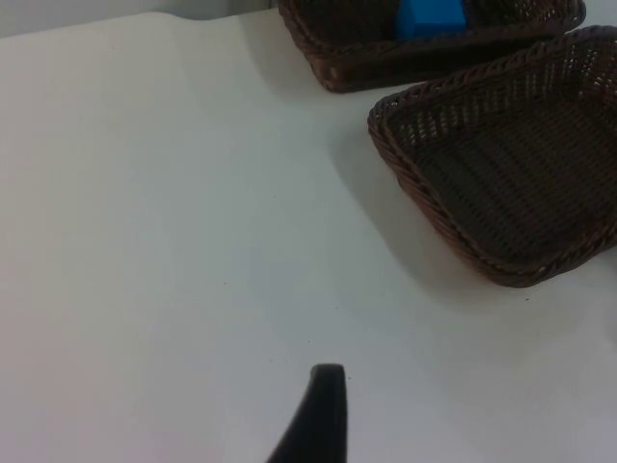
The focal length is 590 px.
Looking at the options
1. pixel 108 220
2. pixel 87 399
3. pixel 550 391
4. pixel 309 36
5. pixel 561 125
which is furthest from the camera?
pixel 561 125

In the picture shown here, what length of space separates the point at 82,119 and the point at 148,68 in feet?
0.283

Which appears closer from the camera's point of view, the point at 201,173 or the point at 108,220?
the point at 108,220

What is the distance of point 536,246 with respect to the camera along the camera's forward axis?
480mm

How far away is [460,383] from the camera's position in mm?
427

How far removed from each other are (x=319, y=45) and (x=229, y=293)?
0.733 feet

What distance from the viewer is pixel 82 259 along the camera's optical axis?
1.495 feet

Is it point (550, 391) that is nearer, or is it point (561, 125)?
point (550, 391)

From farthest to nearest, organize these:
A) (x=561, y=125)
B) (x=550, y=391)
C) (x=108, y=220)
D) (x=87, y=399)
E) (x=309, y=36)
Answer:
(x=561, y=125) → (x=309, y=36) → (x=108, y=220) → (x=550, y=391) → (x=87, y=399)

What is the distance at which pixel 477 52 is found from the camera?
0.551m

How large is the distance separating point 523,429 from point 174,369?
246 mm

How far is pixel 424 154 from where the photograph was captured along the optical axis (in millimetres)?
521

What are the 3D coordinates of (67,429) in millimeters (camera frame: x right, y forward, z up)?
(-158, 387, -121)

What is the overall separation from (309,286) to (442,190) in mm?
143

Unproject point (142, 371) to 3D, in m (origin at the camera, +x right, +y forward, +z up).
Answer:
(-0.118, 0.412, -0.090)

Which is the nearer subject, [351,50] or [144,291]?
[144,291]

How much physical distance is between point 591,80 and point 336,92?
9.72 inches

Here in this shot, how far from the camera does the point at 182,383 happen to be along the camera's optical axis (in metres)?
0.410

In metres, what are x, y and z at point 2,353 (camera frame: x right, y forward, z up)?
(-0.213, 0.411, -0.076)

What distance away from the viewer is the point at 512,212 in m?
0.497

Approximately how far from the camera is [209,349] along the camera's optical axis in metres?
0.425

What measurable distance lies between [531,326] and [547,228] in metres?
0.088

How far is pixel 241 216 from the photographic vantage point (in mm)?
490
